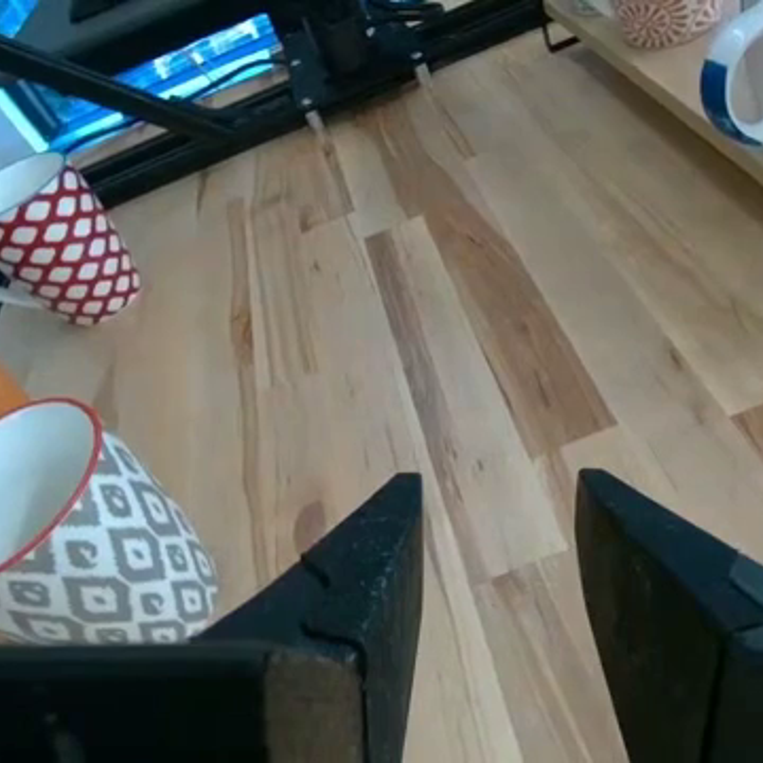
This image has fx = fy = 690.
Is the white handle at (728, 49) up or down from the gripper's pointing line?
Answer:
up
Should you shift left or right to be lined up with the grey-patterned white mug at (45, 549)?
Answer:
left
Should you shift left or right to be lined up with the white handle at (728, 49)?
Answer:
right
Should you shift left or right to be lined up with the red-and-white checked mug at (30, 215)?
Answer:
left
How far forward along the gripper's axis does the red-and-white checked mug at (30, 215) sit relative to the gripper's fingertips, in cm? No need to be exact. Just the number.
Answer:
35
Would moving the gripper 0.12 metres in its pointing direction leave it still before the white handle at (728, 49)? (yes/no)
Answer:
Yes
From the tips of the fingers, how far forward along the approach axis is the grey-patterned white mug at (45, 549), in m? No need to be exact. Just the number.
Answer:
0.10
